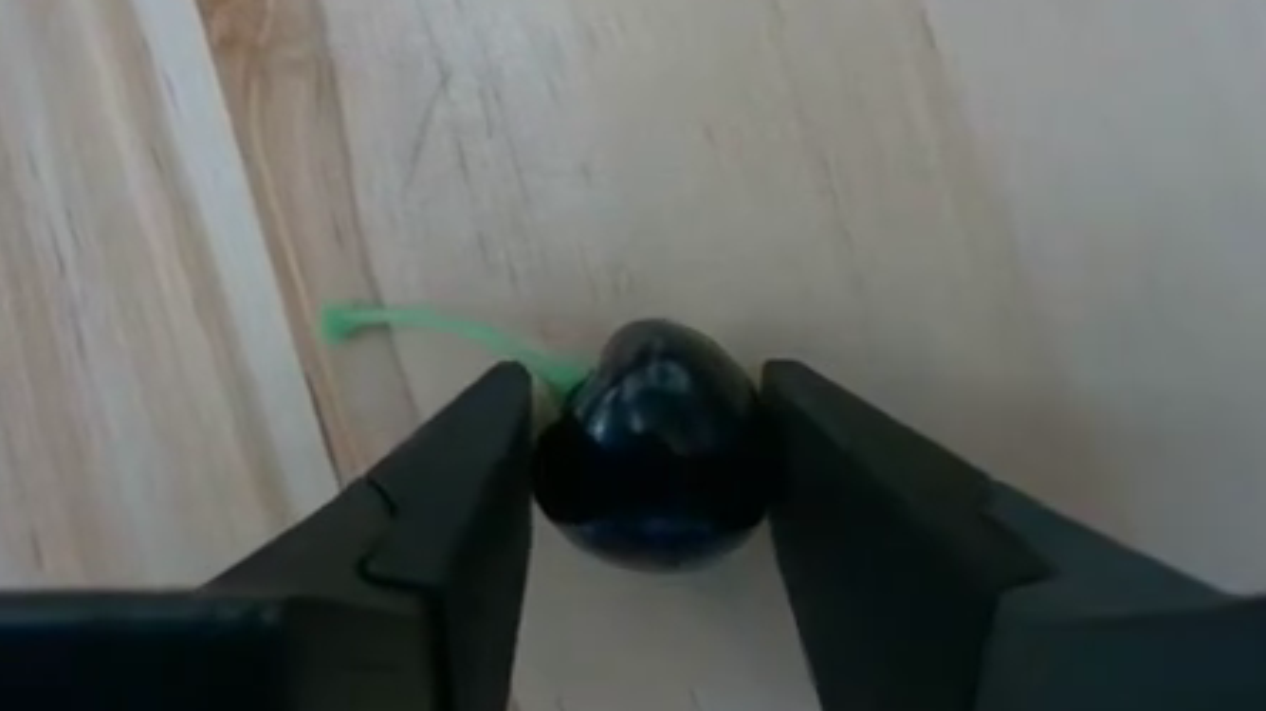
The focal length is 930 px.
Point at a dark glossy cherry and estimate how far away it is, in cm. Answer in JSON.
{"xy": [658, 459], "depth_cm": 9.2}
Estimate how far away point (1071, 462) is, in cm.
11.2
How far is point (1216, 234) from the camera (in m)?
0.11
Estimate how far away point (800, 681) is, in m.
0.11
